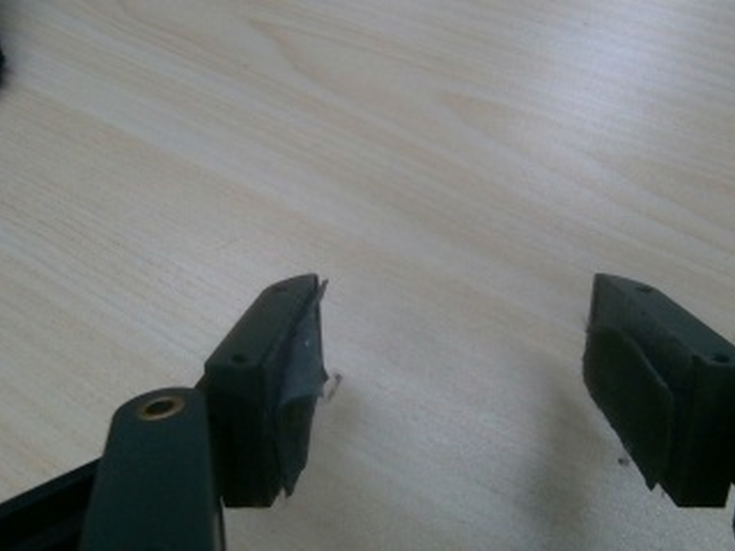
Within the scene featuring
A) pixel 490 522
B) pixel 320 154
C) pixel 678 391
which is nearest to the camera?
pixel 678 391

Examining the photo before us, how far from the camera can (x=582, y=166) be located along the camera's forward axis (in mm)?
166

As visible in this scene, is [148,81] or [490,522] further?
[148,81]

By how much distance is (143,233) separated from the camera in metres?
0.17

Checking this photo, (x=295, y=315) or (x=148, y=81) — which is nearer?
(x=295, y=315)

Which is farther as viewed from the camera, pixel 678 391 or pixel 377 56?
pixel 377 56

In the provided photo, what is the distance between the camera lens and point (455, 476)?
0.12 m

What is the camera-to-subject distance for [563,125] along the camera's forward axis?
0.575 ft

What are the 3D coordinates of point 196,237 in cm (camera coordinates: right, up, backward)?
(-5.4, 1.2, -16.3)

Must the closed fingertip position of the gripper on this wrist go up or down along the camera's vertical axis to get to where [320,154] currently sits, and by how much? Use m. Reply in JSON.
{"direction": "up", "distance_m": 0.049}

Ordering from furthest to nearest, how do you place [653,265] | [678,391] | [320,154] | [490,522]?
[320,154]
[653,265]
[490,522]
[678,391]

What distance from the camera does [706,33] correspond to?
19.0cm

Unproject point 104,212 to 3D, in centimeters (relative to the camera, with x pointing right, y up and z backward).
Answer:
(-8.7, 2.1, -17.2)

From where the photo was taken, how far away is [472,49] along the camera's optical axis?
19.8 centimetres

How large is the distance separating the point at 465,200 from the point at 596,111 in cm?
6.4

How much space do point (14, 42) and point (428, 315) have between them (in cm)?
21.8

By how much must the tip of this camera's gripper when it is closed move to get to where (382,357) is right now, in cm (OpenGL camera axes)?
(-1.4, -1.6, -2.8)

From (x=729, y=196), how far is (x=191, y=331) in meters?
0.17

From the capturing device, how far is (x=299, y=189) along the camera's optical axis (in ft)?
0.56

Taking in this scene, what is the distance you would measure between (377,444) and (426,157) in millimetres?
98

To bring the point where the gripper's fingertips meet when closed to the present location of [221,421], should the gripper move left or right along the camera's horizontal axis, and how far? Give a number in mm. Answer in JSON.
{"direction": "left", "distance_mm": 38}

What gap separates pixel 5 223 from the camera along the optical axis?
0.573 ft

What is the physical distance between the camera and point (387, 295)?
0.15 m

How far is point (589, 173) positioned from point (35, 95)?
0.21m

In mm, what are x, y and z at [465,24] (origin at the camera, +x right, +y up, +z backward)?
(41, 106, -207)

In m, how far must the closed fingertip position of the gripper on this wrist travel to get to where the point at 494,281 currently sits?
0.04

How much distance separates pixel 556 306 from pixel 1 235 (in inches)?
7.04
